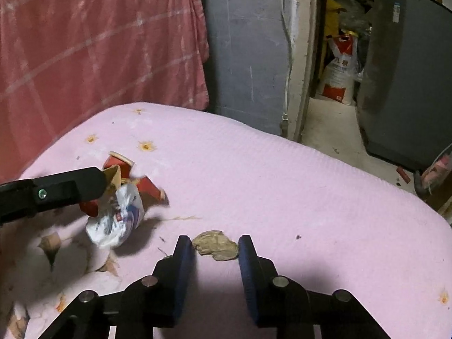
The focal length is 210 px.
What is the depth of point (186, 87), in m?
0.432
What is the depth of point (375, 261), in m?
0.094
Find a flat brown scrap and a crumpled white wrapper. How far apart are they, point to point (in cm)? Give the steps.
Flat brown scrap: pixel (217, 245), depth ≈ 11.7 cm
Crumpled white wrapper: pixel (116, 223), depth ≈ 11.0 cm
Difference across the image ≈ 5.9 cm
Depth difference = 11.7 − 11.0 = 0.7 cm
Straight-line distance = √(difference across the image² + depth difference²) = √(5.9² + 0.7²) = 5.9 cm
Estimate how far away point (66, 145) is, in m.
0.195
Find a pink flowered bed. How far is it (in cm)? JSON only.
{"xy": [316, 199], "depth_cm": 13.1}
